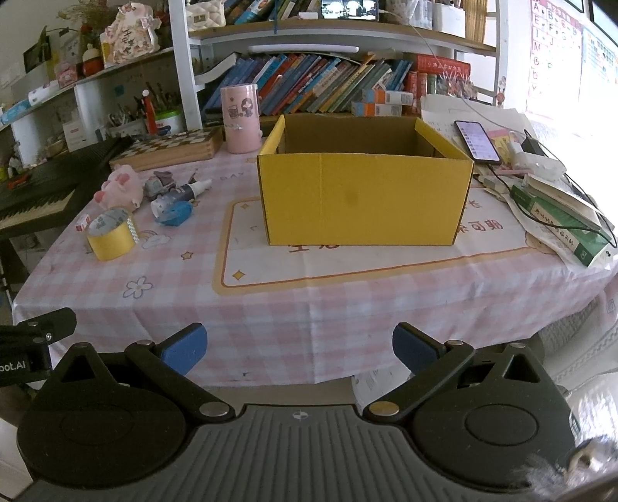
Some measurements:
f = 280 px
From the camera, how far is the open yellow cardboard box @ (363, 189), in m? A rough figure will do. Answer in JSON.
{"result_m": 0.30}
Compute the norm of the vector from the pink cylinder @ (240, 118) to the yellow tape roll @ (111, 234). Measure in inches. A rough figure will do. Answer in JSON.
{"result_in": 16}
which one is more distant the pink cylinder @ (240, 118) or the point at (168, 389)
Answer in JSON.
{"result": "pink cylinder @ (240, 118)"}
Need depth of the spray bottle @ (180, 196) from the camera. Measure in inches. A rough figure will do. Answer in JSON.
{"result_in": 17}
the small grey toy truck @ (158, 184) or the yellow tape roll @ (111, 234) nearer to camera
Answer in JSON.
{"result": "yellow tape roll"}
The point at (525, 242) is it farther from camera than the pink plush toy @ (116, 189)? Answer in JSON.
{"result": false}
